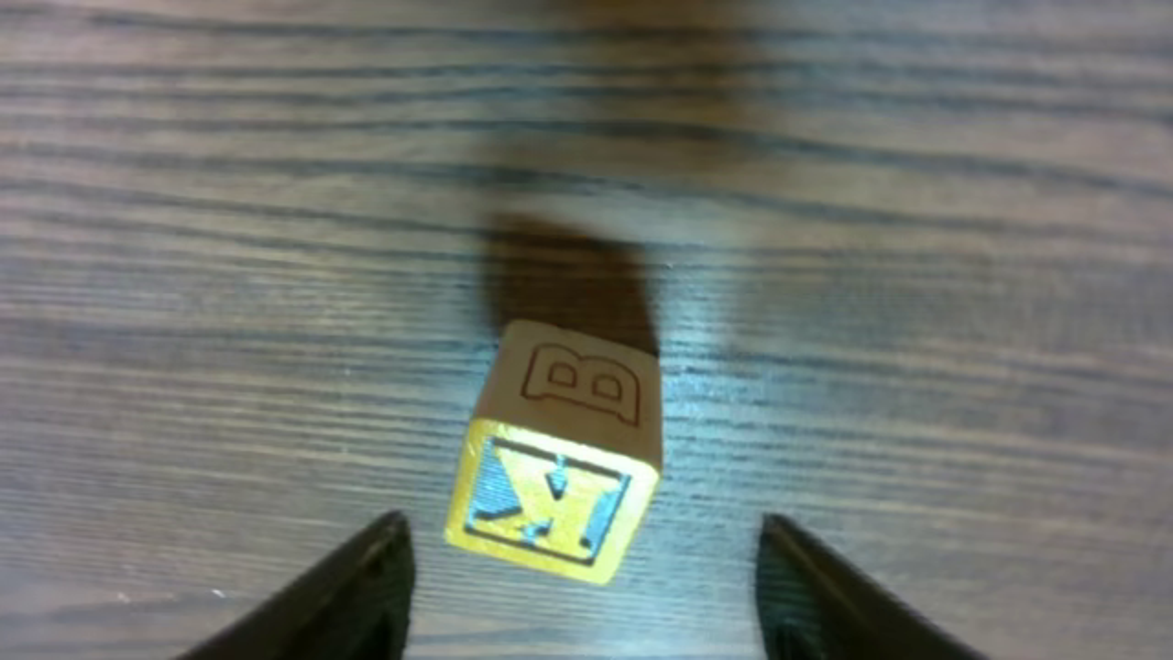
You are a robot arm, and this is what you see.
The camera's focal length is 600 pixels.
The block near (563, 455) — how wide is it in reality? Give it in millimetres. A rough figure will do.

Maybe 30 mm.

